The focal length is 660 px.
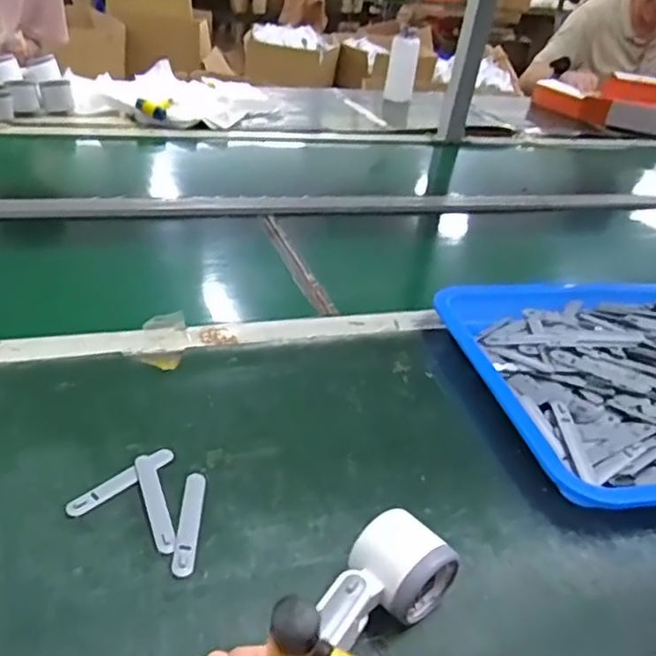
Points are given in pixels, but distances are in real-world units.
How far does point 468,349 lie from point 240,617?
0.35 meters

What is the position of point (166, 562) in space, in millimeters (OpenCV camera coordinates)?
(-113, 164, 445)

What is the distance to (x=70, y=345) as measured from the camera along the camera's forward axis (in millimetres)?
643

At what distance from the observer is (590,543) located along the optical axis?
1.688 ft

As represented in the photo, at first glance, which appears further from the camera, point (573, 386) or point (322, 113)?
point (322, 113)

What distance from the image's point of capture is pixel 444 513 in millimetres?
522

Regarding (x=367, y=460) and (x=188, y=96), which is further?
(x=188, y=96)

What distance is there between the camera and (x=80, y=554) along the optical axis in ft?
1.44

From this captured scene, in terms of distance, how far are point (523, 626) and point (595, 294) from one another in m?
0.48

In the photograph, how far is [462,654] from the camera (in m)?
0.41

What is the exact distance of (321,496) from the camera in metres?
0.52

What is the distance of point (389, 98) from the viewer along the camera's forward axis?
1.72 meters

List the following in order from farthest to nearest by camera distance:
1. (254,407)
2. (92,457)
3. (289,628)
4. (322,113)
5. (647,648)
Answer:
(322,113) → (254,407) → (92,457) → (647,648) → (289,628)

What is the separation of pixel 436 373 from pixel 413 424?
0.09 metres

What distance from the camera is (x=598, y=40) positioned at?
84.96 inches

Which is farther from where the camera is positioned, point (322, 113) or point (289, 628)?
point (322, 113)

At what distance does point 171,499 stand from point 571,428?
358mm

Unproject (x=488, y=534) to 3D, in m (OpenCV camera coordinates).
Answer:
(0.124, 0.161, 0.508)

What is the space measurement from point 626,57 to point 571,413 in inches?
75.41

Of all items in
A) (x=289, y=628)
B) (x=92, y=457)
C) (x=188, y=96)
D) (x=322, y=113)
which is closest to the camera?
(x=289, y=628)

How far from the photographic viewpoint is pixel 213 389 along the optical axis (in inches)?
24.08

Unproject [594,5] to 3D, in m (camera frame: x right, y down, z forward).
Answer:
(0.827, -0.999, 2.165)

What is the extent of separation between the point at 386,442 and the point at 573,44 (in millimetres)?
1995
